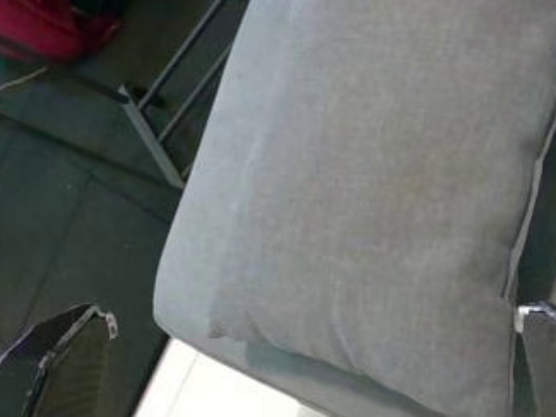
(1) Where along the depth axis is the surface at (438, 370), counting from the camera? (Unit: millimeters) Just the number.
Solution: 473
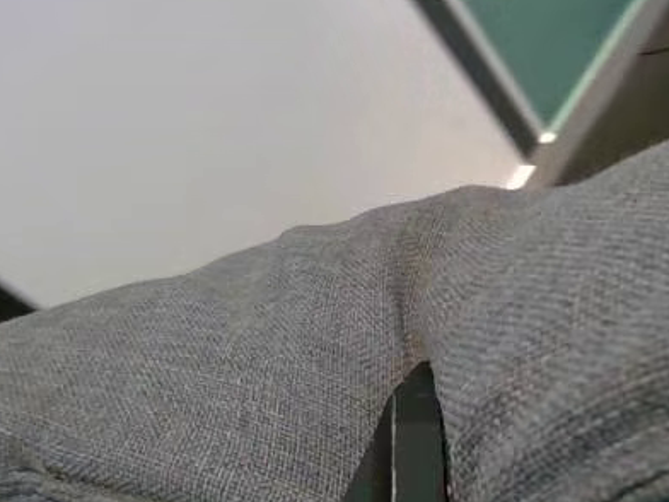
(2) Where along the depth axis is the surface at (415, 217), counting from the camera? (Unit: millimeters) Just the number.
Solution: 141
